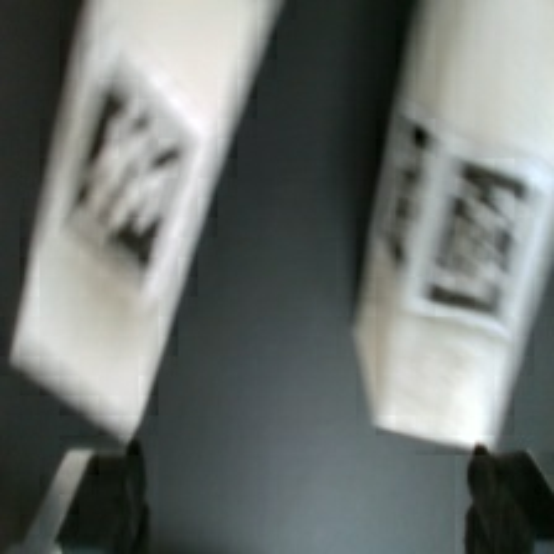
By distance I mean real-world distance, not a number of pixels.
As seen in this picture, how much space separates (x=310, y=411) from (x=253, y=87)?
64 millimetres

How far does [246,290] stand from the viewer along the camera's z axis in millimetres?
125

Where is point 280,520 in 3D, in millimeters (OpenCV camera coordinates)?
(0, 50, 141)

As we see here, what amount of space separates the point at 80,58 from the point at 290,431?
0.300 ft

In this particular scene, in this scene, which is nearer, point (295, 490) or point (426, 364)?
point (426, 364)

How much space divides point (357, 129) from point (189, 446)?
0.08m

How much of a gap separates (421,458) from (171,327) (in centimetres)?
9.1

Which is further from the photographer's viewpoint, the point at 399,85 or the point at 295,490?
the point at 295,490

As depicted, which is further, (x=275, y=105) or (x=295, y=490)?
(x=295, y=490)

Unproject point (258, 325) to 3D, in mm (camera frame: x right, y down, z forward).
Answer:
(-7, 10, 127)

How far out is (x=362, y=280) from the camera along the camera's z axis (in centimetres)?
12.6

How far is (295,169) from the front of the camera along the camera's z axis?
0.12m

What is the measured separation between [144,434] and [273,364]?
0.151 feet

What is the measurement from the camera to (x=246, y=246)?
0.399 ft

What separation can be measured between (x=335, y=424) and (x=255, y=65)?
73mm

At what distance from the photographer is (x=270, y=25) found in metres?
0.11

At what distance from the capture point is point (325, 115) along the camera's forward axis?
112mm

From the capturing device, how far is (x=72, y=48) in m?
0.11

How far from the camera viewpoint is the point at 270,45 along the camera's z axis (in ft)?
0.36

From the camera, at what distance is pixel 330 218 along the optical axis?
0.12 meters

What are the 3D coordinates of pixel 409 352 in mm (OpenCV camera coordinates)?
(35, 12, 106)
